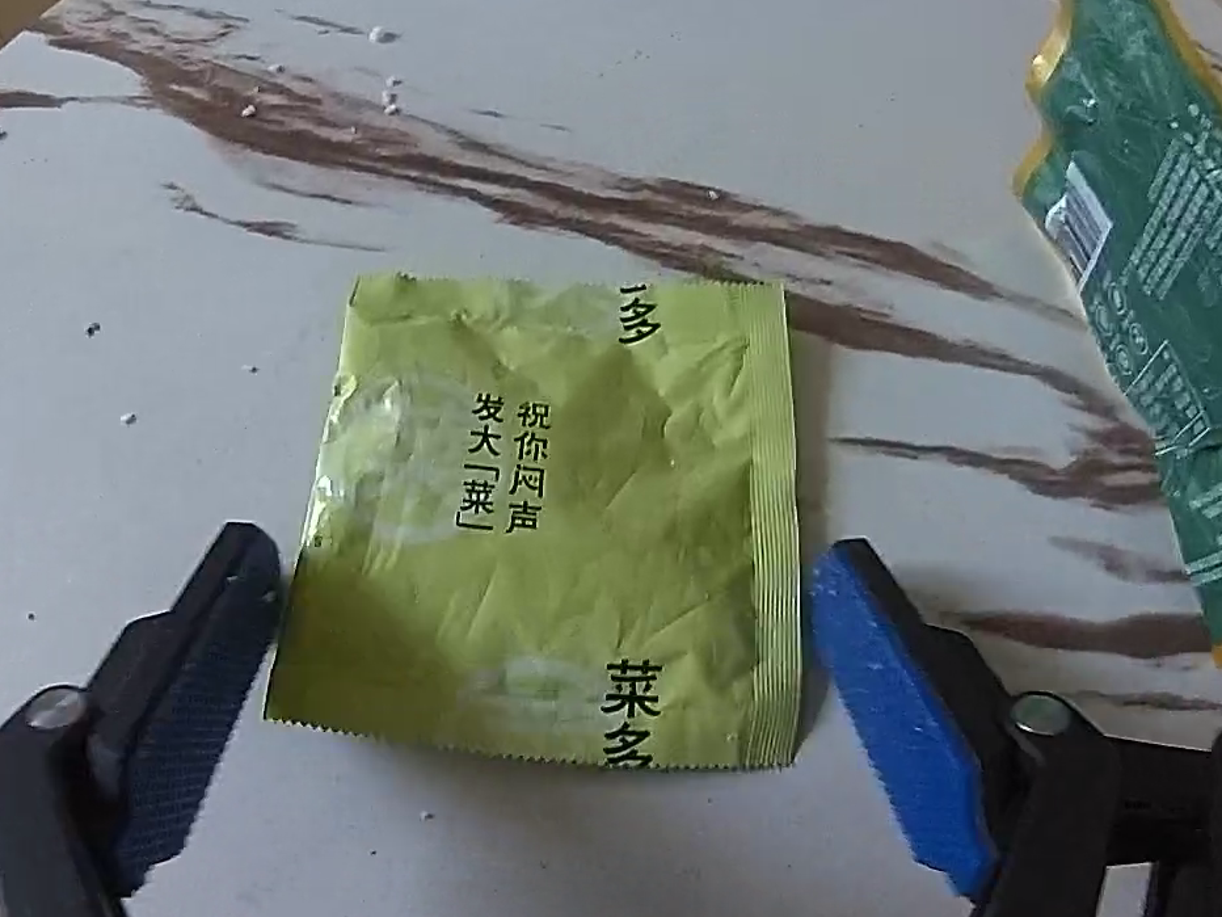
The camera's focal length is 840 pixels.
Input: teleop here, will the light green packet @ <560, 525> fit between the pads at 5 centimeters open?
Output: No.
Input: What is the distance between the camera and the tabletop @ <671, 92>, in cm? Roughly is fine. Use a full sentence.
Output: The range from the camera to the tabletop @ <671, 92> is 19 centimeters.
Input: distance from camera to the light green packet @ <560, 525>, in cm? Roughly is fine. Use a full sentence.
Output: As far as I can tell, the light green packet @ <560, 525> is 12 centimeters from the camera.
